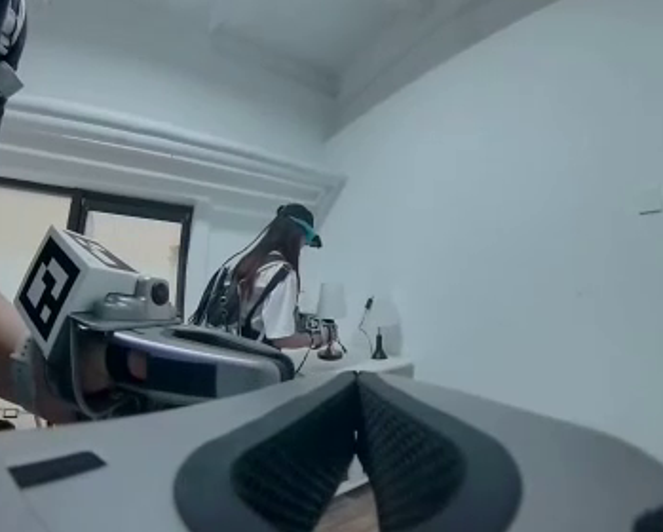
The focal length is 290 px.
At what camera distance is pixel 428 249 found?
5.164 ft

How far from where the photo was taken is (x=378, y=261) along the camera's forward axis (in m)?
1.929

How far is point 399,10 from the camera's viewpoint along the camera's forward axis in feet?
5.982

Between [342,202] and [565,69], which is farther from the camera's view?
[342,202]

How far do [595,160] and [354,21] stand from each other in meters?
2.252

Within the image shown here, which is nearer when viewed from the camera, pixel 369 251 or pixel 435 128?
pixel 435 128

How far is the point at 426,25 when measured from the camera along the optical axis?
66.38 inches

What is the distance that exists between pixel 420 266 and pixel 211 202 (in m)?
1.767

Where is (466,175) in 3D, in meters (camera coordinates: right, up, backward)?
(0.710, 0.469, -1.361)

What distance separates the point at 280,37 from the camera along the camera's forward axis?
83.80 inches

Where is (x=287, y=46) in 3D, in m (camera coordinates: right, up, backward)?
(-0.449, 2.044, -2.238)

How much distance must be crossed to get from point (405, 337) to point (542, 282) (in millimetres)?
874

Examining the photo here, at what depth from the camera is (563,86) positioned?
0.891 m

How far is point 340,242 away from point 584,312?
173.5 cm

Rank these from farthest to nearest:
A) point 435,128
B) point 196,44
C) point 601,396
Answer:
point 196,44, point 435,128, point 601,396

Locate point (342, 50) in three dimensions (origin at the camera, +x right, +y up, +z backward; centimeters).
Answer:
(7.9, 206.5, -230.5)

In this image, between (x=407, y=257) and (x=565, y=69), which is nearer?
(x=565, y=69)

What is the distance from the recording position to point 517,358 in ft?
3.681

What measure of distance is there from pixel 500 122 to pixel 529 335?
3.387ft

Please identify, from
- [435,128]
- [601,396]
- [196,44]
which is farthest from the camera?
[196,44]

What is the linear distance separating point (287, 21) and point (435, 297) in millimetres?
2520

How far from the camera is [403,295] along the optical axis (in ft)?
5.670

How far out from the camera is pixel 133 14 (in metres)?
1.634
